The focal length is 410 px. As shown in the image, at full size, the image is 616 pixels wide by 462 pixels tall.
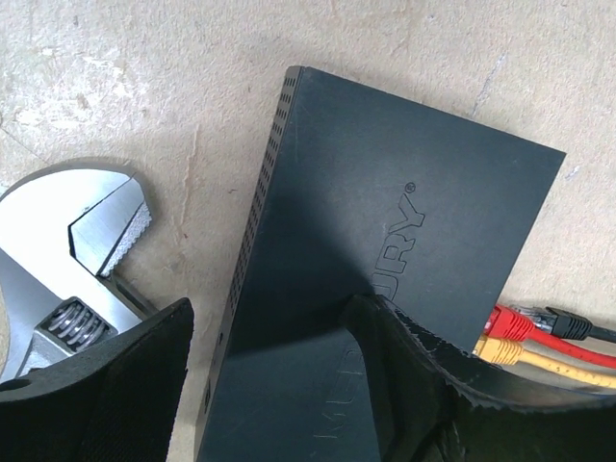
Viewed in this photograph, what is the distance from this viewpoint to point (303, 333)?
14.8cm

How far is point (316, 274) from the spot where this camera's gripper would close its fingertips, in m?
0.02

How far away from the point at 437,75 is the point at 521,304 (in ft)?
0.39

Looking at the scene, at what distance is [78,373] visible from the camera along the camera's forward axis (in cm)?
7.8

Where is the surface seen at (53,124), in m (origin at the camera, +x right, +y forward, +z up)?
(-0.081, 0.131, 0.034)

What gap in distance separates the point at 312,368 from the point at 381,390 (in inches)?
1.54

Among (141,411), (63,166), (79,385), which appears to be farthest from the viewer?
(63,166)

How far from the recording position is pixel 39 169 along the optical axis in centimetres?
12.5

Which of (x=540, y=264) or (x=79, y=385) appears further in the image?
(x=540, y=264)

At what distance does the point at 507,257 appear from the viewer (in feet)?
0.51

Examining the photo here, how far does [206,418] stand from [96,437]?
3.49 inches

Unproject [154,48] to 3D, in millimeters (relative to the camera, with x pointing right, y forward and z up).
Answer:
(-48, 130, 57)

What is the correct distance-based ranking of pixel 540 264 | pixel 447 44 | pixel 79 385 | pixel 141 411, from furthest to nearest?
pixel 540 264 > pixel 447 44 > pixel 141 411 > pixel 79 385

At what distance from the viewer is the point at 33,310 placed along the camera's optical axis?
137 millimetres

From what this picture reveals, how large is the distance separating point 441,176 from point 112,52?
0.368 feet

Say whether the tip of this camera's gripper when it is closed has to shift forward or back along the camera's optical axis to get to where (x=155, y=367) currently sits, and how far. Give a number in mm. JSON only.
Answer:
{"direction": "back", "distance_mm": 44}

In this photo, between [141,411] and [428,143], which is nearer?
[141,411]

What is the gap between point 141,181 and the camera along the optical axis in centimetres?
14.3

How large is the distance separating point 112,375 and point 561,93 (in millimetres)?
183

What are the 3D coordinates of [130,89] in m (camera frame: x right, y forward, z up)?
(-0.057, 0.132, 0.045)

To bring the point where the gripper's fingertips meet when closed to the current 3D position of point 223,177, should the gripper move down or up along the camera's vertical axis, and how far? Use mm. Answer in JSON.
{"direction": "up", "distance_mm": 45}

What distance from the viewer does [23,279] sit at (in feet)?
0.43

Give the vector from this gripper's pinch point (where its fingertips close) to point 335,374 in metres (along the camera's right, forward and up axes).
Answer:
(0.020, 0.009, -0.029)

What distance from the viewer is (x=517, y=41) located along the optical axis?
0.503ft

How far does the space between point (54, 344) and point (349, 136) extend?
0.410ft

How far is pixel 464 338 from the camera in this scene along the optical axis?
6.45 inches

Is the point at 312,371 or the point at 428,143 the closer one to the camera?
the point at 428,143
